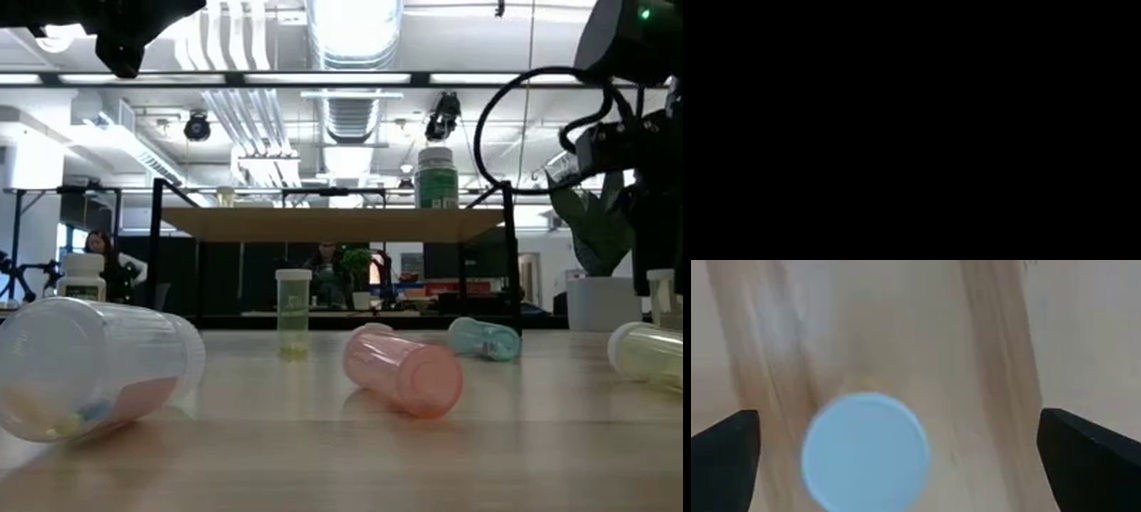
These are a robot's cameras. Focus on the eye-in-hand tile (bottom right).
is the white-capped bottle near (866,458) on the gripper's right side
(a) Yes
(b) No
b

